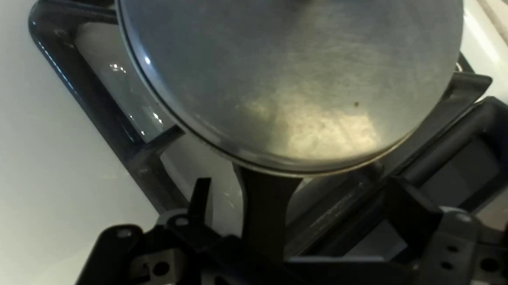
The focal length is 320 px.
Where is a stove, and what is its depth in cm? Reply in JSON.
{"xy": [464, 134], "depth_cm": 25.5}
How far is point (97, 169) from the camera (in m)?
0.20
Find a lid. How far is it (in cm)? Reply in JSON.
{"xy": [299, 74], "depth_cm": 12.9}
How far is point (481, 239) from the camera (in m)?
0.11
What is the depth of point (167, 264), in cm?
11.5
